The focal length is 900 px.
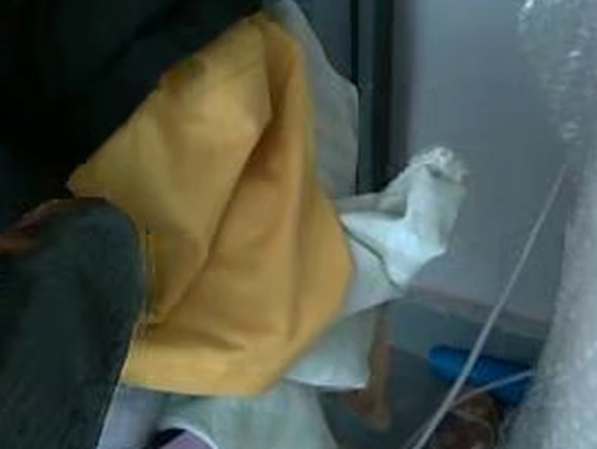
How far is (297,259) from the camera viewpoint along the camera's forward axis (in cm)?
37.1

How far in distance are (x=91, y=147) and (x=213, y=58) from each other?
63 mm

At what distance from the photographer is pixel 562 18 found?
0.359 m

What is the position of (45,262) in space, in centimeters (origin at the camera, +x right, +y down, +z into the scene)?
(-2.2, 0.3, 8.0)

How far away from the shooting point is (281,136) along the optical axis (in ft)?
1.304

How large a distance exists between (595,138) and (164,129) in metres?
0.176

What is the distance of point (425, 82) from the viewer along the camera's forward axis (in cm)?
93.3

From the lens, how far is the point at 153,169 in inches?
14.25

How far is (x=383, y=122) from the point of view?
3.143 ft

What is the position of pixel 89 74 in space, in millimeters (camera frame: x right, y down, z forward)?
(-79, -57, 348)

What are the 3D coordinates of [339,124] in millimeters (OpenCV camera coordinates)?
(23, -54, 485)

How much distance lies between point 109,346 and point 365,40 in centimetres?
83.5

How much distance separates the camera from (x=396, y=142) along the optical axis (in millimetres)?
976

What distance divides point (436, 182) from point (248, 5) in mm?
113

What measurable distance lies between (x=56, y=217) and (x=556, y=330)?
364 mm

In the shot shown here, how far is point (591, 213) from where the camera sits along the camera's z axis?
37.3cm

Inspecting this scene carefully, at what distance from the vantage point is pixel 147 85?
35.4 centimetres

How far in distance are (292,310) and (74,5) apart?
0.473 ft
